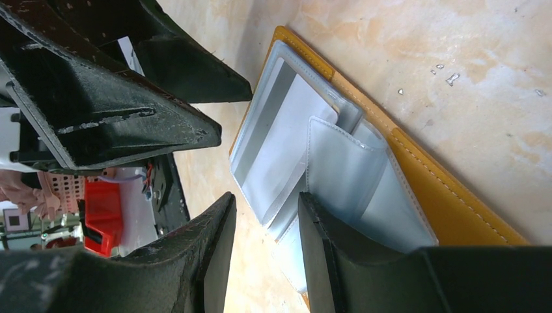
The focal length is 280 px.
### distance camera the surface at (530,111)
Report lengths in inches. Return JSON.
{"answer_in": 3.1}

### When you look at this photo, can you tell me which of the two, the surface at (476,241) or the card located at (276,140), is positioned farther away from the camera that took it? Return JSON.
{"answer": "card located at (276,140)"}

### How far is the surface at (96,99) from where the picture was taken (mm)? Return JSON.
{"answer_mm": 141}

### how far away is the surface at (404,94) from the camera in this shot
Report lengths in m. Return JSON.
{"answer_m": 0.109}

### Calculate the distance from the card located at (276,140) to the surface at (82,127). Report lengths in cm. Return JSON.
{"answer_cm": 10.0}

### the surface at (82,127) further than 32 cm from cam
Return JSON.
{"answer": false}

